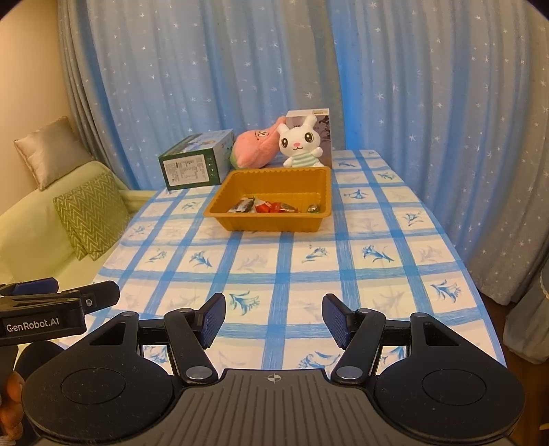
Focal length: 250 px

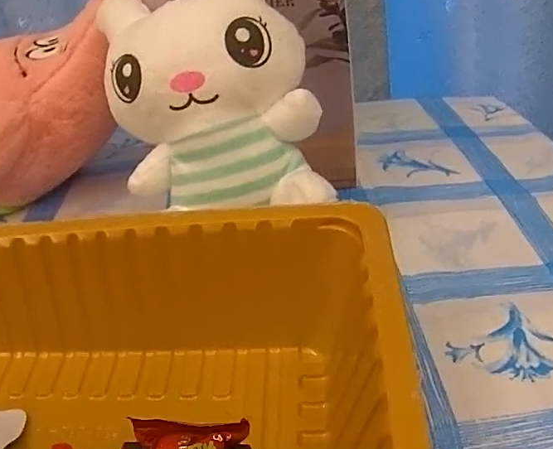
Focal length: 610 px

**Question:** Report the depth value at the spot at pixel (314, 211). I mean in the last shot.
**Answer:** Roughly 28.3 centimetres from the viewpoint.

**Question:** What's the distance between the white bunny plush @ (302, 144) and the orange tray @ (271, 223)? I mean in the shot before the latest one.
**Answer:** Close to 29.4 centimetres.

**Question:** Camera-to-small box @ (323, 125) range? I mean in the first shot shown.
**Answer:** I'd say 73.0 centimetres.

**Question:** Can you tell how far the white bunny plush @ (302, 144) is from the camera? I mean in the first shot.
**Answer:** Approximately 70.6 centimetres.

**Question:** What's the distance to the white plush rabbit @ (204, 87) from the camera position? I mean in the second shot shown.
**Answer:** 34.2 centimetres from the camera.

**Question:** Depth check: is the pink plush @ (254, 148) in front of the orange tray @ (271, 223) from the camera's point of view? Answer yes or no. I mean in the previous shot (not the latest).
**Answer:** no

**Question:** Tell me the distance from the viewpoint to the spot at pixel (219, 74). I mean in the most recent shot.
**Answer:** That's 34.0 centimetres.

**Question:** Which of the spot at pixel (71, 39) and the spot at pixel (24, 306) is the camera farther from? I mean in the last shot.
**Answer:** The spot at pixel (71, 39) is more distant.

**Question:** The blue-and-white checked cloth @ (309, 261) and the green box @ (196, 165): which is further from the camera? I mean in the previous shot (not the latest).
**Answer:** The green box is farther.

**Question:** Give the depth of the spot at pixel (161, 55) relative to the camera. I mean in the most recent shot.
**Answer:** Close to 34.5 centimetres.

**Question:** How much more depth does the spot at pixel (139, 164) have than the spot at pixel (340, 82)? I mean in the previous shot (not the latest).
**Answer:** 57.8 centimetres more distance.

